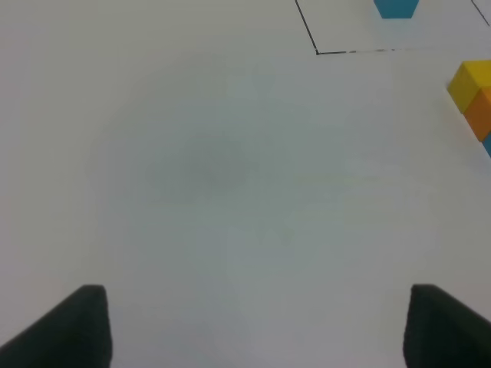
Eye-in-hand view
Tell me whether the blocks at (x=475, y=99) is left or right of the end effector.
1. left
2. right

2. right

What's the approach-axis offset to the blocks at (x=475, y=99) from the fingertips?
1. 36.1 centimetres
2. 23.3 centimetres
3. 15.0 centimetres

1. 36.1 centimetres

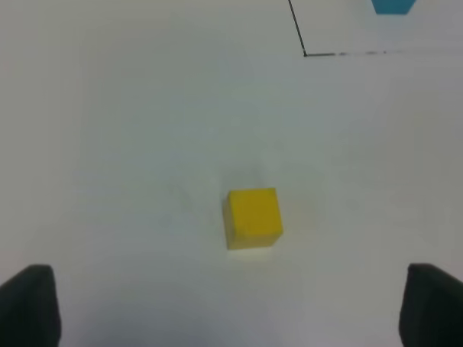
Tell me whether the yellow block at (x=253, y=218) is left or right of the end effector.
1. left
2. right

2. right

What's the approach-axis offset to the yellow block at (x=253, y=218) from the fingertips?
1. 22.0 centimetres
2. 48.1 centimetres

1. 22.0 centimetres

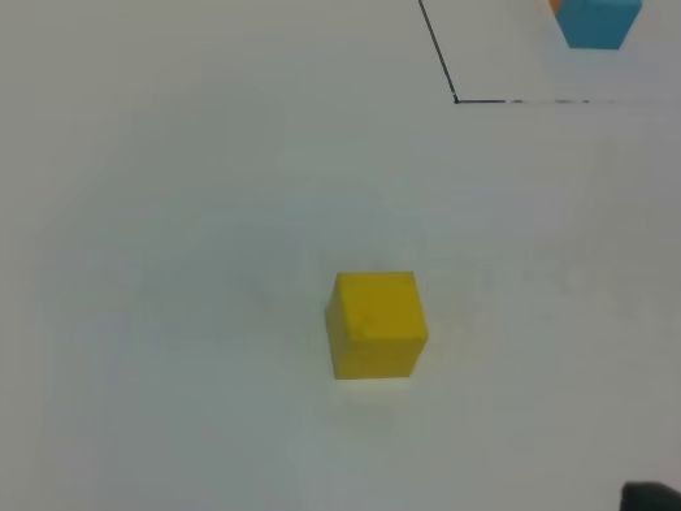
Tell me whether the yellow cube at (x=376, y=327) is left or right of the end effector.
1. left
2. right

2. right

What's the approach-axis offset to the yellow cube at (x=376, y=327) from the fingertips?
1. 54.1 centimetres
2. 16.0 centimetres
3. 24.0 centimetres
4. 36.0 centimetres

3. 24.0 centimetres

